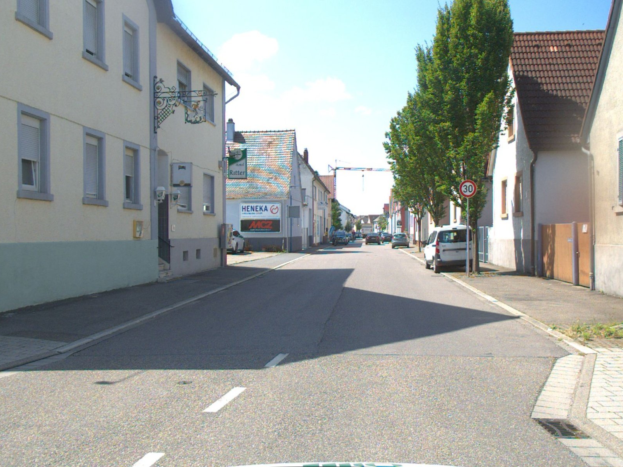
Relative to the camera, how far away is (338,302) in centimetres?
1397

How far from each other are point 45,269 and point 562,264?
14.6m

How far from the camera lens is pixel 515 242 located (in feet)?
80.0

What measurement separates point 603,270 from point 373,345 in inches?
367

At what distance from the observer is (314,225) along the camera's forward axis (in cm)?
6912

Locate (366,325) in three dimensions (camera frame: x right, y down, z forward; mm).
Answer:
(933, 1477, 10638)

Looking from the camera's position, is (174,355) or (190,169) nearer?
(174,355)

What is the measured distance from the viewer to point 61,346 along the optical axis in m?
9.01

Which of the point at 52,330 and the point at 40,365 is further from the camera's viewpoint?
the point at 52,330

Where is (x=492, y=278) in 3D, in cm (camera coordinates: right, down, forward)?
(579, 139, 2007)

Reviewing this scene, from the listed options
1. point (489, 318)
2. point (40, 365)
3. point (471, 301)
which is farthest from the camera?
point (471, 301)

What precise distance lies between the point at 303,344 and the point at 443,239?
16901 millimetres

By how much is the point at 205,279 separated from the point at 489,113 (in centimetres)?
1075

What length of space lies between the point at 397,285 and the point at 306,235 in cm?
4109

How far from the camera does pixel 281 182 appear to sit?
48.1 meters

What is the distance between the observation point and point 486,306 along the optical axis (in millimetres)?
13376

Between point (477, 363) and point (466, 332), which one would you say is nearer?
point (477, 363)

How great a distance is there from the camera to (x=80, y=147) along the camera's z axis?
49.1 feet

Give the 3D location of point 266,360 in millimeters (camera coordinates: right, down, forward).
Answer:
(-544, 1478, 7673)

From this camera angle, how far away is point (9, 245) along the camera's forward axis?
39.7ft

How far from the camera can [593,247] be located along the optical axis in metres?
16.0

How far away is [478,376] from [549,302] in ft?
24.2

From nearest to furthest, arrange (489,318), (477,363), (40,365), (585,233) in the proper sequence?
(477,363) < (40,365) < (489,318) < (585,233)
